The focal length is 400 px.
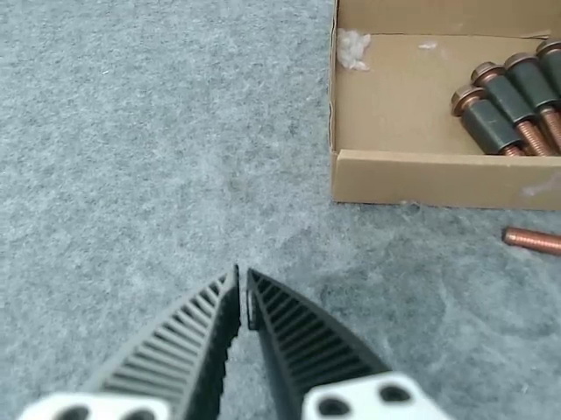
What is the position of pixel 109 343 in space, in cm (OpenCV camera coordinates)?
(-7.6, 6.3, 18.6)

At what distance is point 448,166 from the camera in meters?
0.18

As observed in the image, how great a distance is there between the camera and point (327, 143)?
0.23 meters

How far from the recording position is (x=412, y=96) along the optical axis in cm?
24.5

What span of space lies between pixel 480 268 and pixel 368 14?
170mm

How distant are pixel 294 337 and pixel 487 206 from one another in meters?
0.15

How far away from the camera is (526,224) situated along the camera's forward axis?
200mm

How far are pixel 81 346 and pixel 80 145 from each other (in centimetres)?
11.8

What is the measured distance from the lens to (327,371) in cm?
8.3

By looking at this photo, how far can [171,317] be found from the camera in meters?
0.10

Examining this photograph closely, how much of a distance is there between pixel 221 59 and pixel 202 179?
3.74 inches

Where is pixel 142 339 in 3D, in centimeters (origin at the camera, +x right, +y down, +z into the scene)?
(-3.0, 3.0, 9.1)

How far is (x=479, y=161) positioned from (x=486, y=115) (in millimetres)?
62

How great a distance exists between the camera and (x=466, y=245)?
19.5 centimetres

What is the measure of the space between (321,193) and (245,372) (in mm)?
99

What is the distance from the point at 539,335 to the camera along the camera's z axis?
0.18 meters

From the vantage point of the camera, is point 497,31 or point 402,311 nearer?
point 402,311

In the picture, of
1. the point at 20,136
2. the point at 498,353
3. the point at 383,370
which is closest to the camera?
the point at 383,370

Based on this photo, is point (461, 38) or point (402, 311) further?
point (461, 38)

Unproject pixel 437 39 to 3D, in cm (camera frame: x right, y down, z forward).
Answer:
(10.9, -11.3, 26.5)

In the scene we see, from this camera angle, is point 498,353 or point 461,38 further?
point 461,38

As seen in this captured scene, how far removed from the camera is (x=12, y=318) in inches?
7.73

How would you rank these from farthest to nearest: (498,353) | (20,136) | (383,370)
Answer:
(20,136)
(498,353)
(383,370)
